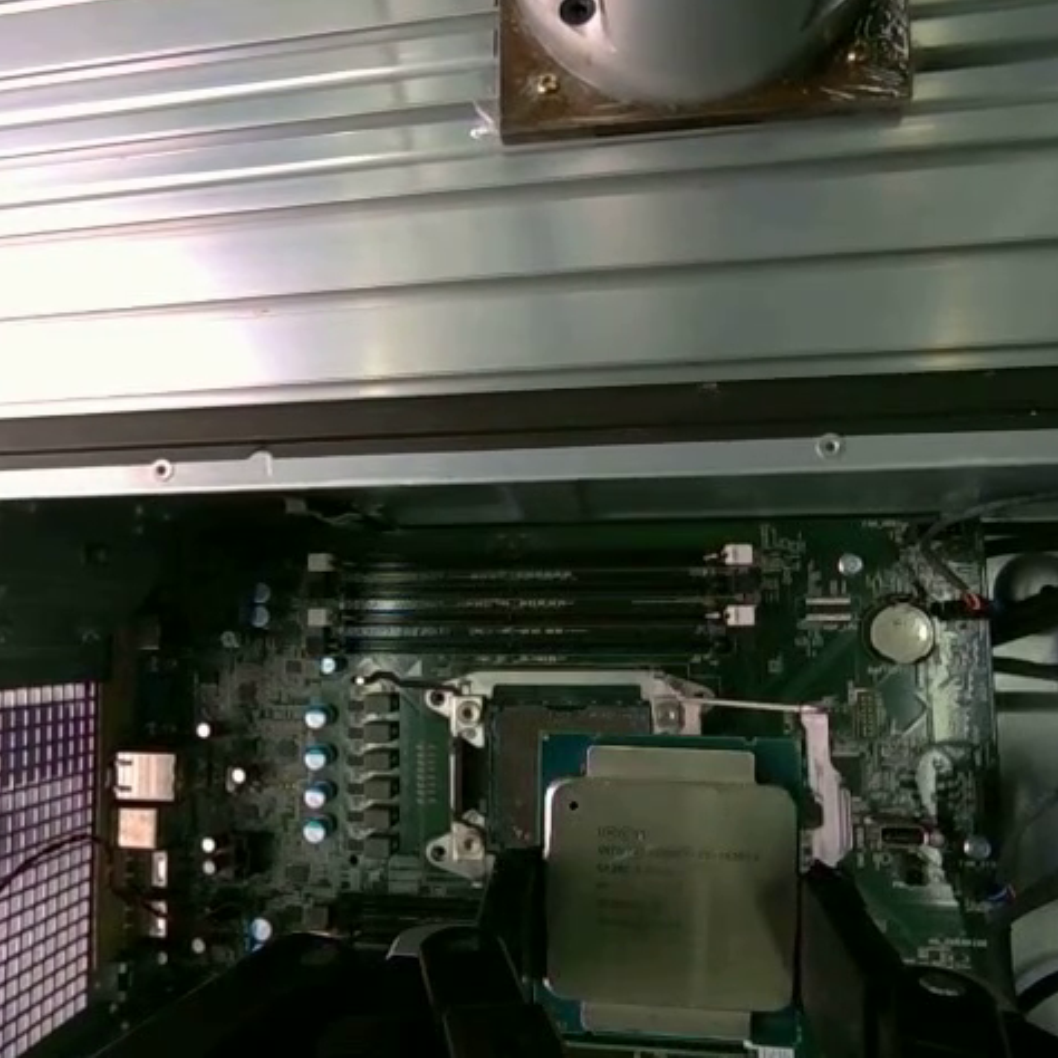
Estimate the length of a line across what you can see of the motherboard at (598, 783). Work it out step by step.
Real size ≈ 30.0 cm
Endpoints: (114, 786), (994, 782)
Size in the image = sqrt((994 - 114)^2 + (786 - 782)^2) = 880 px
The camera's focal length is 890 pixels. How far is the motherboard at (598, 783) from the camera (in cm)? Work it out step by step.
Distance from the camera = focal length * real size / size in the image = 890 * 30.0 / 880 = 30.3 cm
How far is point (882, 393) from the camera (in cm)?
16.5
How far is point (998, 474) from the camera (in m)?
0.171
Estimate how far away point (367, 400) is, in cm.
18.4
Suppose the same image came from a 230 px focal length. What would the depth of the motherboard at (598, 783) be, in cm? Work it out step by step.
Distance from the camera = focal length * real size / size in the image = 230 * 30.0 / 880 = 7.8 cm
